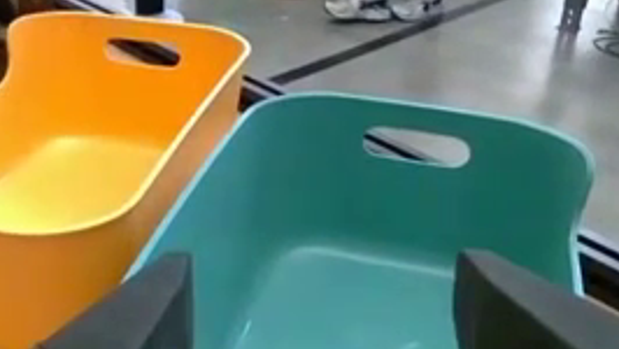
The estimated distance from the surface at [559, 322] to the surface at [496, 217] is 27.8 cm.
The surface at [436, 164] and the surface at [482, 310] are 28.9 cm apart.
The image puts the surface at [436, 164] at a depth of 38.3 cm.
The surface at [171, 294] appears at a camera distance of 8.7 cm.
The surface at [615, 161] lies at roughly 227.9 cm from the camera.
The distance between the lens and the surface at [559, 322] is 8.3 cm.
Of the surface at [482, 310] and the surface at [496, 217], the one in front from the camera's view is the surface at [482, 310].
